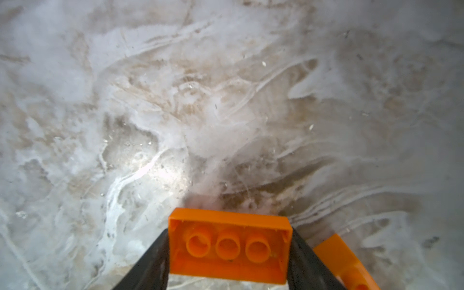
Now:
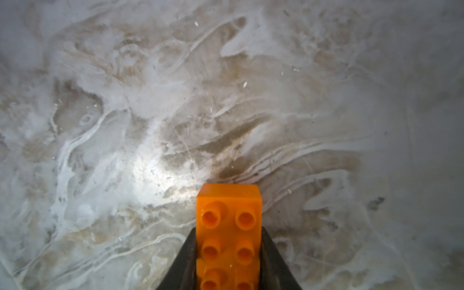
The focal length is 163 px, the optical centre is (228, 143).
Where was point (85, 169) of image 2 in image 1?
[137, 206]
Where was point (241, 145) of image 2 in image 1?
[303, 186]
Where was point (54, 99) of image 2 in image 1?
[104, 135]
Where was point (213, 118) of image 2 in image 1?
[276, 159]
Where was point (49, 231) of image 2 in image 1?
[96, 266]
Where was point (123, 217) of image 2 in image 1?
hidden
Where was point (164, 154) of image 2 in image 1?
[222, 193]
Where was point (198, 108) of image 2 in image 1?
[261, 149]
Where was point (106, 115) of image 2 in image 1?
[161, 153]
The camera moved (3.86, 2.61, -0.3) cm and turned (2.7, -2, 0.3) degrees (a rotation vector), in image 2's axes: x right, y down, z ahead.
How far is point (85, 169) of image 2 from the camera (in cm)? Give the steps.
In image 1: (137, 206)
Lens distortion: small
Without the rotation = (137, 206) rotated by (-2.7, 2, -0.3) degrees = (143, 214)
Disparity in x = 143 − 85 = 58 px
Pixels from centre = 143 − 228 = -85 px
Depth = (focal length × move right − pixels from centre × move ahead) / disparity = (163 × 3.86 − (-85) × (-0.3)) / 58 = (629.18 − 25.5) / 58 = 603.68 / 58 = 10.4 cm
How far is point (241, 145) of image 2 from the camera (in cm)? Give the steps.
In image 1: (303, 186)
Lens distortion: small
Without the rotation = (303, 186) rotated by (-2.7, 2, -0.3) degrees = (311, 195)
Disparity in x = 311 − 241 = 70 px
Pixels from centre = 311 − 228 = 83 px
Depth = (focal length × move right − pixels from centre × move ahead) / disparity = (163 × 3.86 − 83 × (-0.3)) / 70 = (629.18 − (-24.9)) / 70 = 654.08 / 70 = 9.3 cm
